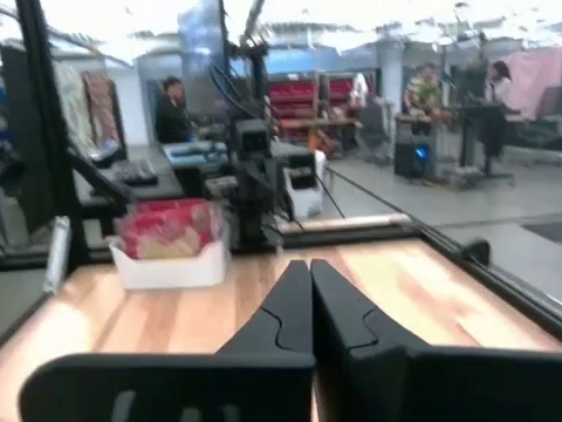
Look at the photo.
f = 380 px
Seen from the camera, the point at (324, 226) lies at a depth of 90 cm.
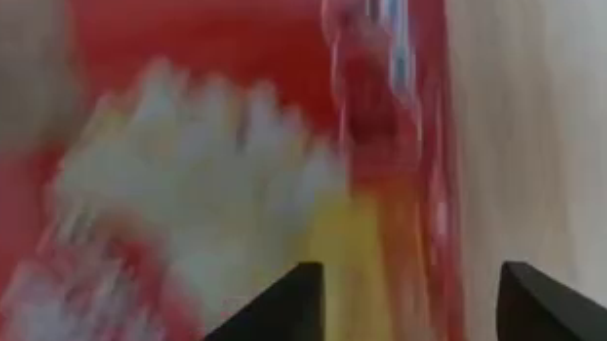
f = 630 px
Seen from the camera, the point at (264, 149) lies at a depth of 12 cm.
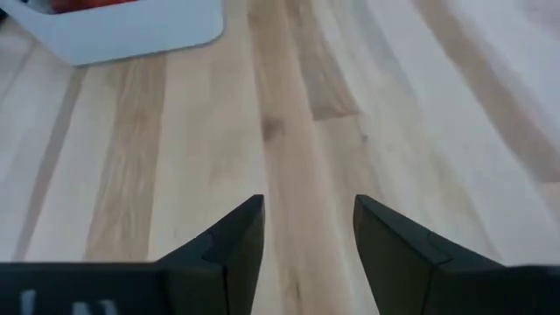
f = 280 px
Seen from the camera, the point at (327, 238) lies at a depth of 18 cm.
